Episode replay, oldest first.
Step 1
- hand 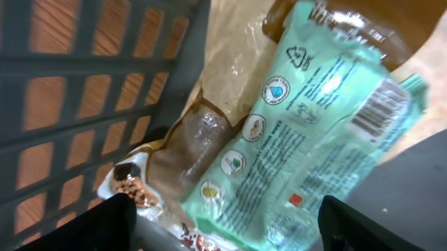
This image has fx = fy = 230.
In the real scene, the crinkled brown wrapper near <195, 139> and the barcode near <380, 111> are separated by 9 cm, point to point.
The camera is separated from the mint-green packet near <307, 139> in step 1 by 11 cm.
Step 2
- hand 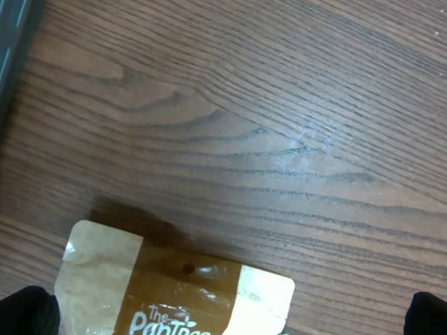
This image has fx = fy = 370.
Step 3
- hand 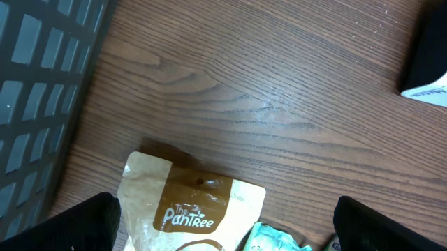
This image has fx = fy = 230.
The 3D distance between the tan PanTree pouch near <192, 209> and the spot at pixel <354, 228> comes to 17 cm.
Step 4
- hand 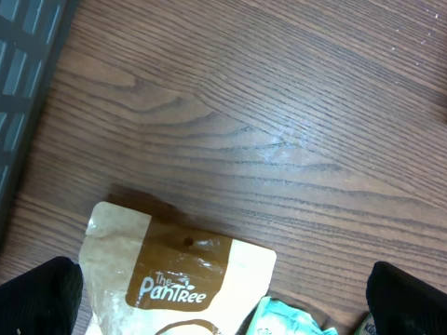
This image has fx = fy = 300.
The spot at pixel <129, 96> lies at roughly 24 cm from the camera.
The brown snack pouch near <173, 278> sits 23 cm from the camera.
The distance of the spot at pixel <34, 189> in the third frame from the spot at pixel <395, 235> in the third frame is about 24 cm.
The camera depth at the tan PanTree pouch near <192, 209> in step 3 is 23 cm.
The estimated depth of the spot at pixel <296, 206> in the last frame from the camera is 26 cm.
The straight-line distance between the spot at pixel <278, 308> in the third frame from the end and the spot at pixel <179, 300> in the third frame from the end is 7 cm.
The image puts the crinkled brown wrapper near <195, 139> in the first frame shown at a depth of 13 cm.
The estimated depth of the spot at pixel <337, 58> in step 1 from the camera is 10 cm.
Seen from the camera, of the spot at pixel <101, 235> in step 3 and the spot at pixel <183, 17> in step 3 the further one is the spot at pixel <183, 17> in step 3.
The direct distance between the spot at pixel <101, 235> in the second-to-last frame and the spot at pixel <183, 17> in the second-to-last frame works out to 22 cm.
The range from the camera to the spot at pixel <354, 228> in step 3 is 8 cm.
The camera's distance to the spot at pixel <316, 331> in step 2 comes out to 27 cm.
